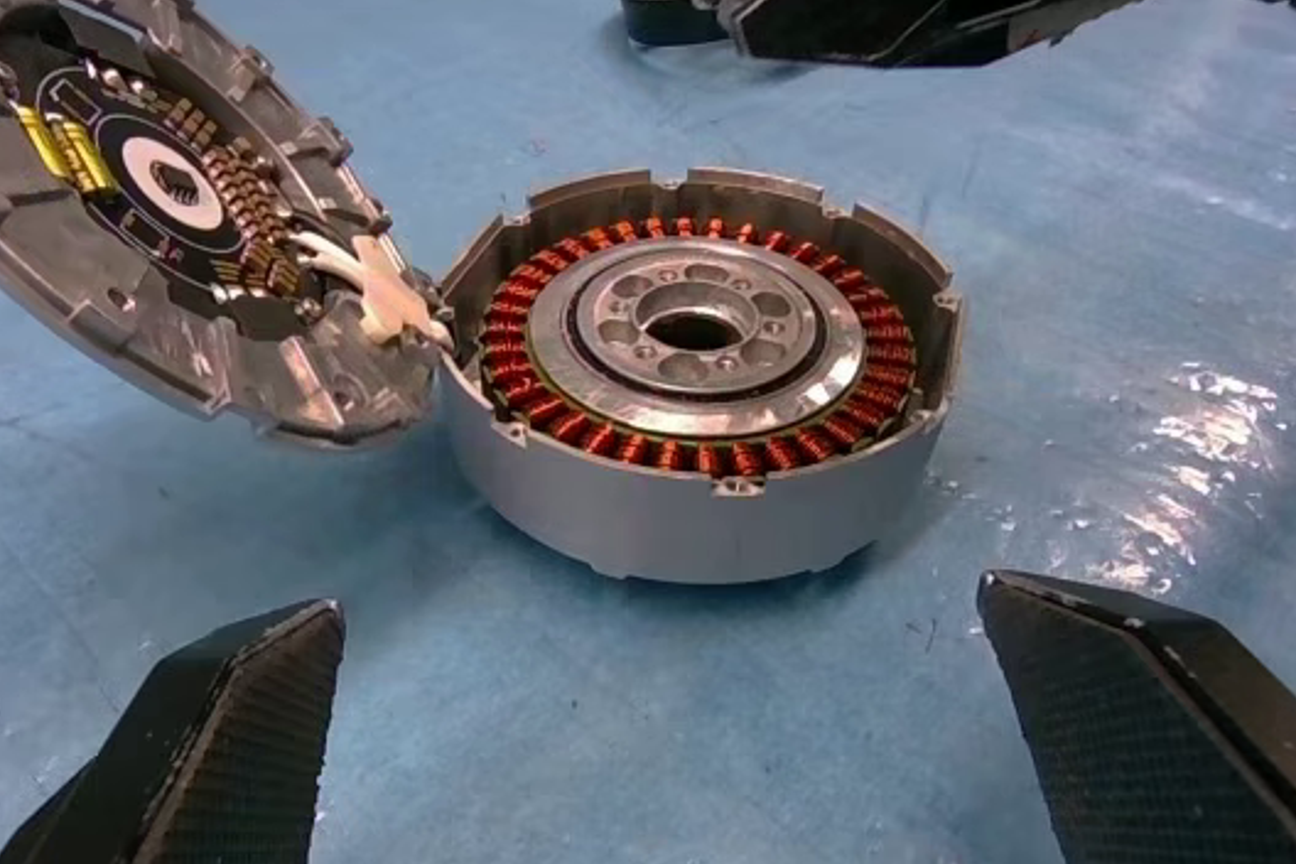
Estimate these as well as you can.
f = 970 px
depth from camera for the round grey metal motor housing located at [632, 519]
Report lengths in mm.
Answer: 145 mm
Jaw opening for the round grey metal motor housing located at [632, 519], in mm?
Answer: 84 mm
